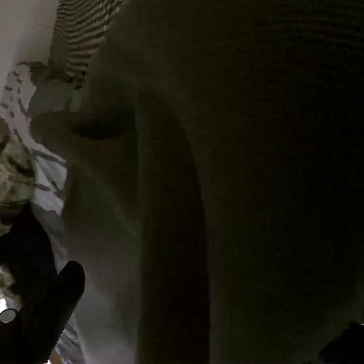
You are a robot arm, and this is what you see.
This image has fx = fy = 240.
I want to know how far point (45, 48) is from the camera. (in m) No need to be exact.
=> Estimated at 0.81 meters.
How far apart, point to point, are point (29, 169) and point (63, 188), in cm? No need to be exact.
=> It's about 8 centimeters.
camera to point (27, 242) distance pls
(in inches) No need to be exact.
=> It's 16 inches away.
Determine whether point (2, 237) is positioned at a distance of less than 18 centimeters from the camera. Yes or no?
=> no
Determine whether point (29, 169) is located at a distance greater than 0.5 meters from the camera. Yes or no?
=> no
